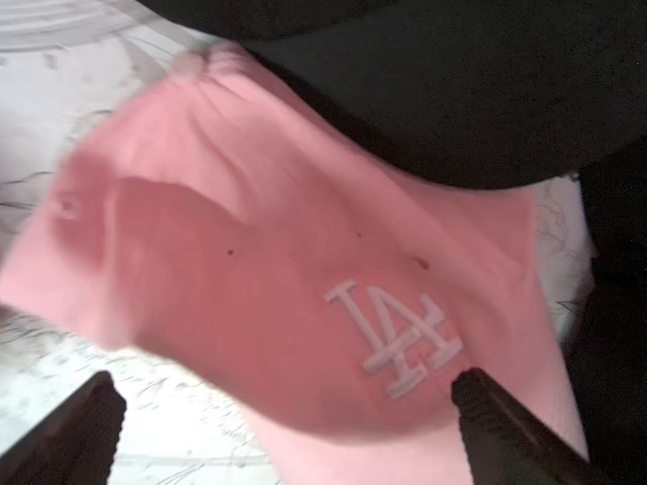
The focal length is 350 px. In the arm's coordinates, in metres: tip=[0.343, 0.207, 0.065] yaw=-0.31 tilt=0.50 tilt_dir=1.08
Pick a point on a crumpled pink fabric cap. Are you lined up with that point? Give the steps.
Crumpled pink fabric cap: pixel (255, 264)
Spot straight below the gripper: (283, 363)
Offset right in the image ≈ -0.009 m
Offset up in the image ≈ 0.027 m
Image right, in the arm's axes = (cos(yaw), sin(yaw)) = (cos(-0.31), sin(-0.31)) = (0.952, -0.305)
Image up, in the arm's axes = (-sin(yaw), cos(yaw)) = (0.305, 0.952)
Move = offset right × image right + offset up × image up = -0.009 × (0.952, -0.305) + 0.027 × (0.305, 0.952) = (0.000, 0.028) m
Goal = tip + move = (0.343, 0.207) + (0.000, 0.028) = (0.343, 0.235) m
Distance to move = √(0.000² + 0.028²) = 0.028 m
Lined up (within 0.02 m)? 0.028 ≥ 0.02, so no
